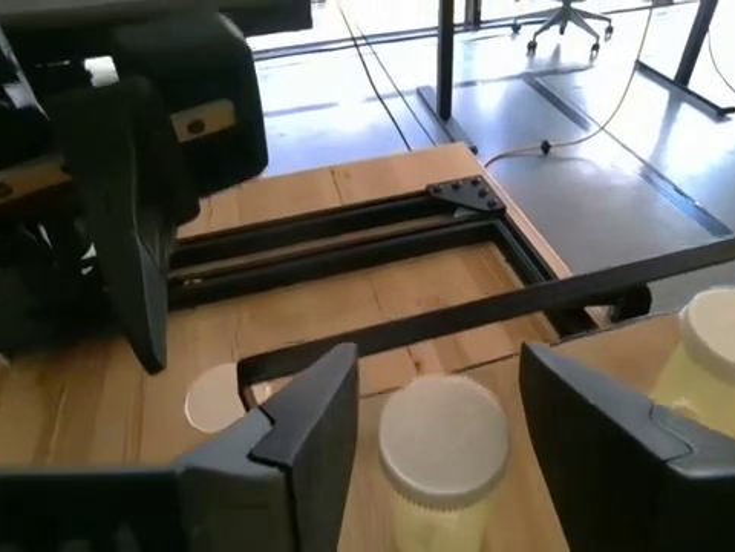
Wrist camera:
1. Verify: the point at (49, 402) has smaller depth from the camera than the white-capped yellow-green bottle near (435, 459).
no
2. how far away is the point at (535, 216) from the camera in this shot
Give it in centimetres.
It's 194.0 cm away.
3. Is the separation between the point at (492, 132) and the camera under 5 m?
yes
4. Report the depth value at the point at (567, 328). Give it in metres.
Depth: 0.366 m.
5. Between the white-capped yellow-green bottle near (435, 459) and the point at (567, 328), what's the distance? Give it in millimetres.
Approximately 306 mm.
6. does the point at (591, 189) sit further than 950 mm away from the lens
yes
